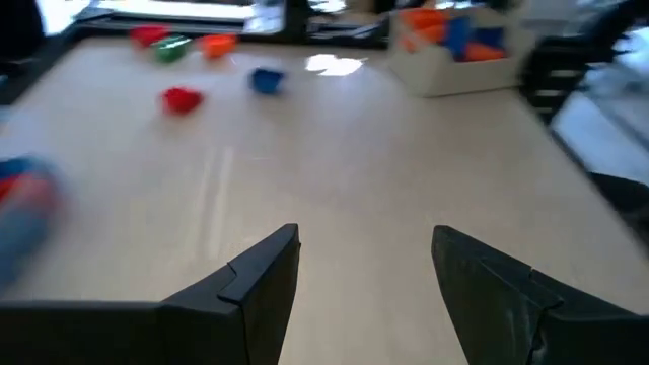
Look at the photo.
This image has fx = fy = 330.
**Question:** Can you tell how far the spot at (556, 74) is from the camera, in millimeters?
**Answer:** 656 mm

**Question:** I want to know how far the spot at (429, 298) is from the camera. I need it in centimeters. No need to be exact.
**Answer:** 28 cm

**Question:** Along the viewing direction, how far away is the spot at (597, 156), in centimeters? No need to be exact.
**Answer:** 176 cm

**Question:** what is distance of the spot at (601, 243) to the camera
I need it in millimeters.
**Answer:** 338 mm

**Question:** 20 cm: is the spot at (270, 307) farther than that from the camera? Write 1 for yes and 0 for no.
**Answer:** 0

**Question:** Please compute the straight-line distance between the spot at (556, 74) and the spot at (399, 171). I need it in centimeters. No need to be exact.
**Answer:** 51 cm

